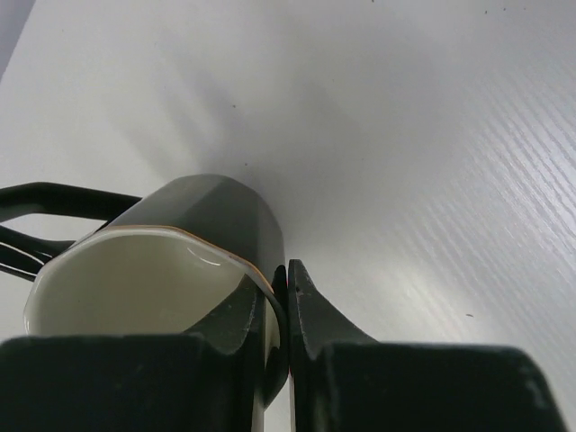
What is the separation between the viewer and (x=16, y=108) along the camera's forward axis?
28.5 cm

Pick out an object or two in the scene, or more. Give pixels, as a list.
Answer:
- black cup (207, 215)

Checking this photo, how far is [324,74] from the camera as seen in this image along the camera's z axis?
7.10 inches

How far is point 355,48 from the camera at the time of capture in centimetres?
17.2

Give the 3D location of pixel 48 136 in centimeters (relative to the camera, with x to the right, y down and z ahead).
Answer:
(-19.0, -6.6, 27.7)

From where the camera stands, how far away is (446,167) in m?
0.167

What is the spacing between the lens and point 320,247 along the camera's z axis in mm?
203

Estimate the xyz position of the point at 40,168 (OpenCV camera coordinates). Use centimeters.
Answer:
(-20.6, -4.2, 29.0)

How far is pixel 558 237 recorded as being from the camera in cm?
15.6

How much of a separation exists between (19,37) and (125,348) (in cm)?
33.4

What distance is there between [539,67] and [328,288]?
0.477 feet

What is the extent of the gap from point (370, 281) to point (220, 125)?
0.126m

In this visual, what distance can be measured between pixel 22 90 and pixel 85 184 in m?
0.092

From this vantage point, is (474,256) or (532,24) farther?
(474,256)

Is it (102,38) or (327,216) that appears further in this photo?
(102,38)

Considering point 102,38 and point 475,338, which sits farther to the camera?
point 102,38

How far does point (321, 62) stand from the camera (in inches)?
7.07

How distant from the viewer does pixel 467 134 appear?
16.1 centimetres
